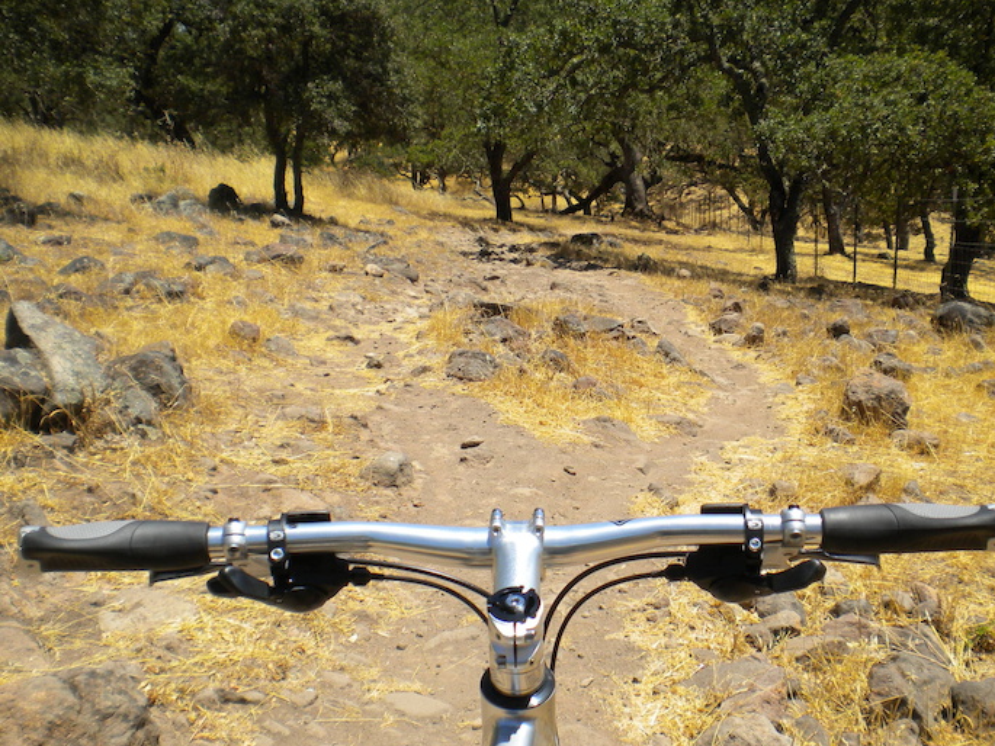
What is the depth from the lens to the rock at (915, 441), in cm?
601.3
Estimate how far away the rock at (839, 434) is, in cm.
565.0
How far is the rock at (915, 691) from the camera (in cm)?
286.0
